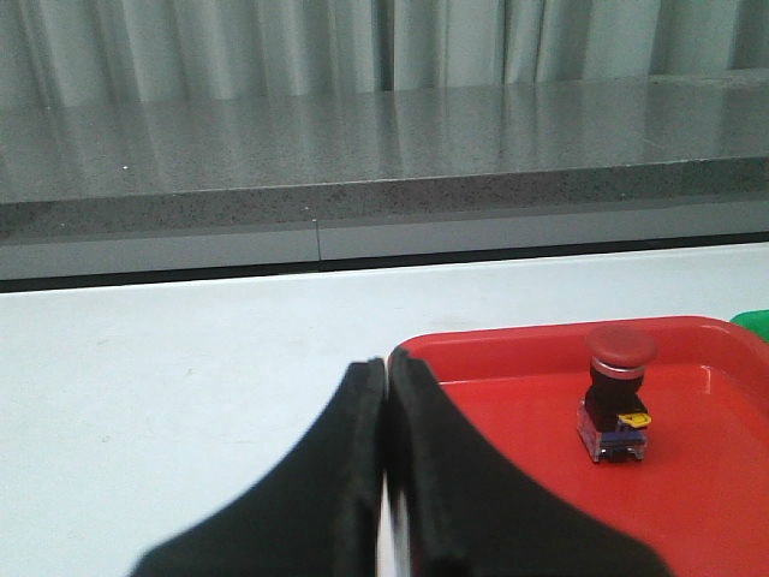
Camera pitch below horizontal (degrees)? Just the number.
27
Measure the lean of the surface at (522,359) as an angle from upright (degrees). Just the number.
21
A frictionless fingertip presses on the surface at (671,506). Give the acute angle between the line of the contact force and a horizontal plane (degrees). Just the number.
90
